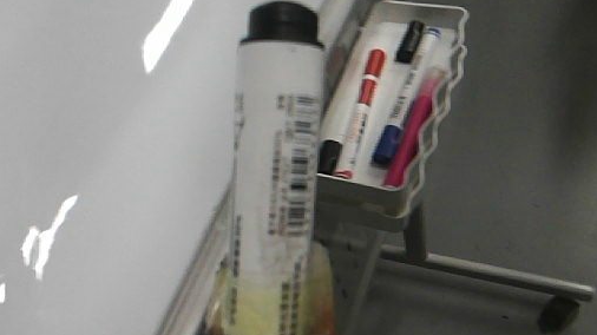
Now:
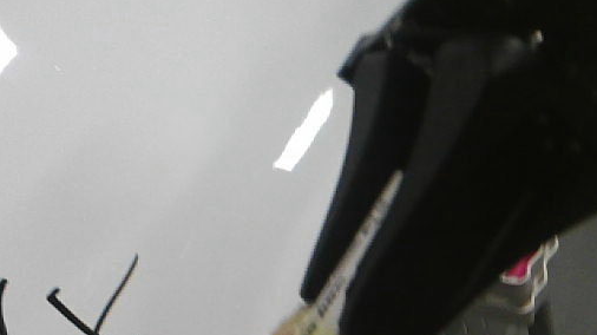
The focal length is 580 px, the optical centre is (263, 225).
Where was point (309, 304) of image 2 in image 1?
moved
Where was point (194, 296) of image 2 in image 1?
[3, 261]
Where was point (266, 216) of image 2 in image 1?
[99, 146]
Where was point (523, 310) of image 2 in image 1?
[398, 216]
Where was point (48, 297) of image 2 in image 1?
out of view
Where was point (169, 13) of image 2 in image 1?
out of view
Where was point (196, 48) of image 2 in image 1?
out of view
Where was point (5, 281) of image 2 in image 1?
out of view
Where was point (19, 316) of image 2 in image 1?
out of view
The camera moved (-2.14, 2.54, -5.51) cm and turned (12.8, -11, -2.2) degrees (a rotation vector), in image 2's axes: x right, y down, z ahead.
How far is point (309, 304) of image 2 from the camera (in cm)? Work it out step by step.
In image 1: it moved, so can't triangulate
Depth by eye ≈ 16.3 cm
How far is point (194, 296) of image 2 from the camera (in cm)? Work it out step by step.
In image 1: (3, 261)
Lens distortion: small
With the camera's turn undone = (3, 261) rotated by (-12.8, 11, 2.2) degrees = (117, 381)
Shift in y = 381 - 296 = 85 px
Pixels from centre = 381 - 225 = 156 px
Depth = (focal length · move down - pixels from centre · move ahead) / shift = (580 · 2.54 - 156 · (-5.51)) / 85 = (1473.2 - (-859.56)) / 85 = 2332.76 / 85 = 27.4 cm
